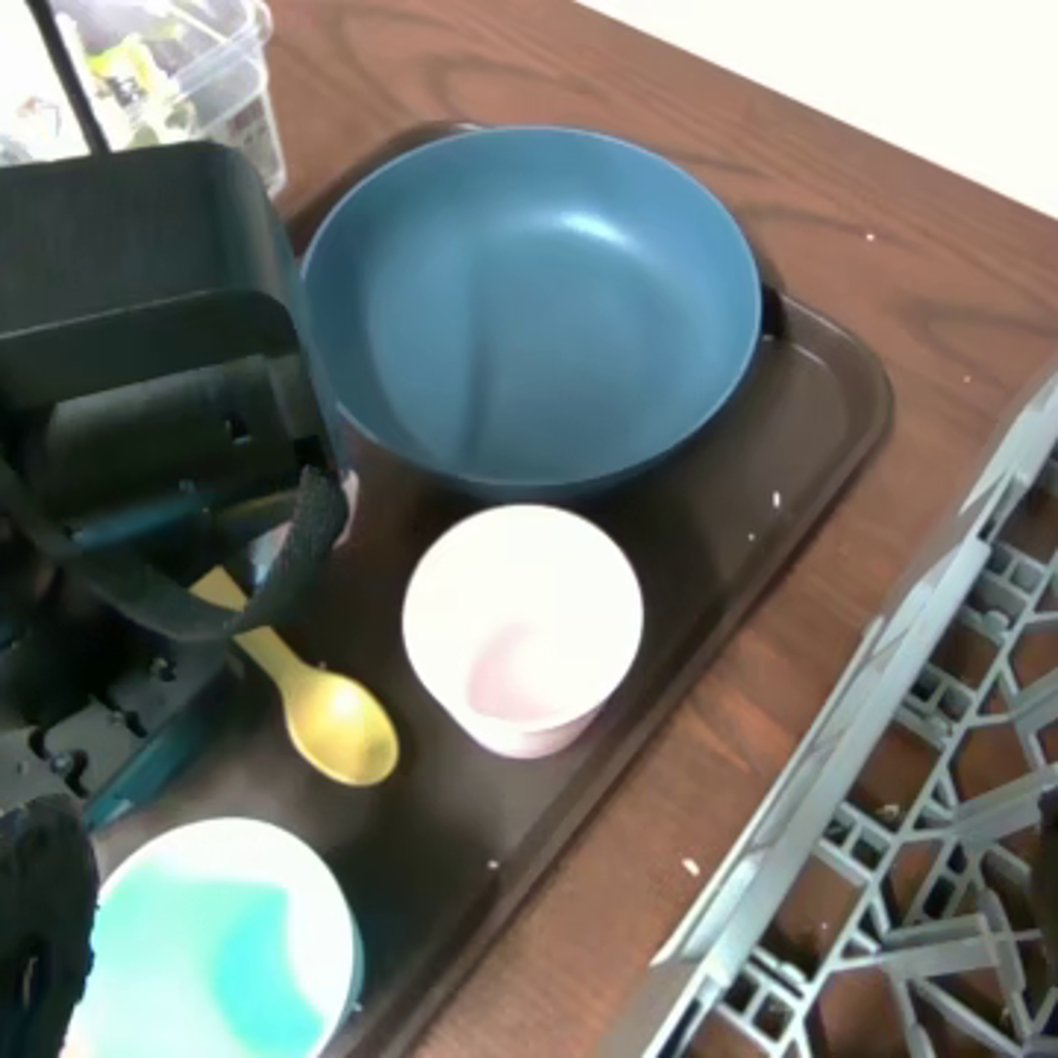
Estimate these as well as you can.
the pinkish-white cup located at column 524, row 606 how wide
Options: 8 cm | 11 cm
8 cm
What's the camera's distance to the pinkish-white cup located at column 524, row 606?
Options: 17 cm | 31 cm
31 cm
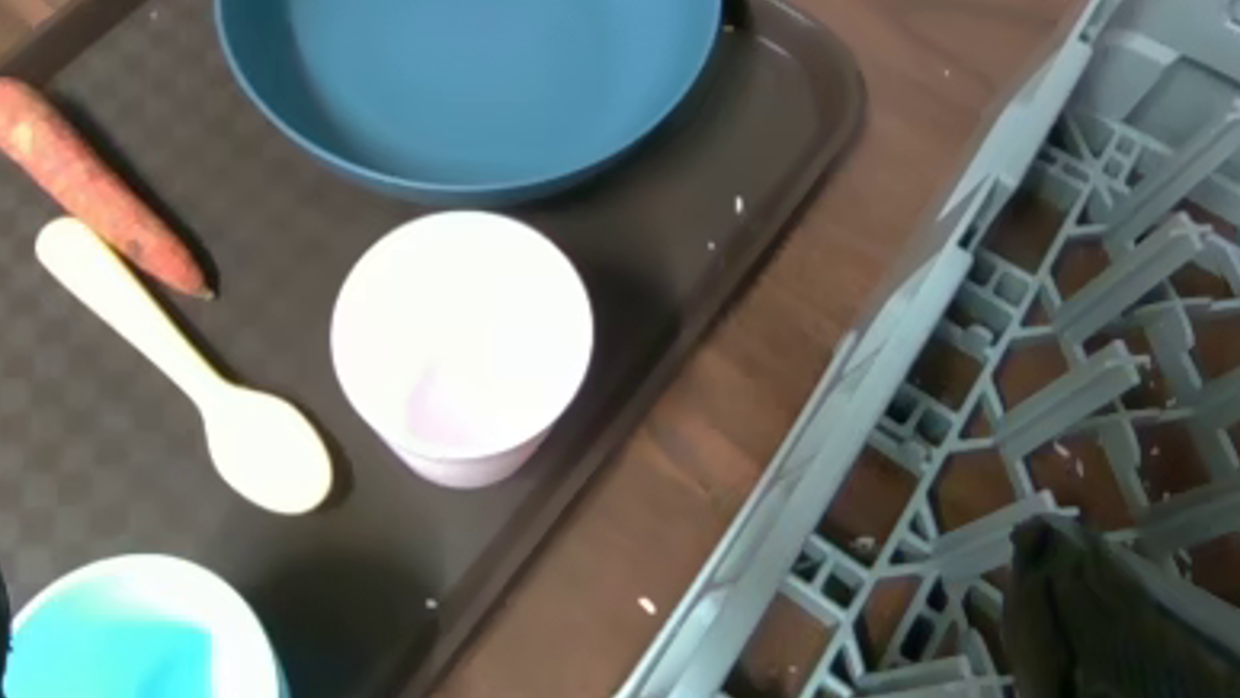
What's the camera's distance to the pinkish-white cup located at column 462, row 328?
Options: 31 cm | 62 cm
31 cm
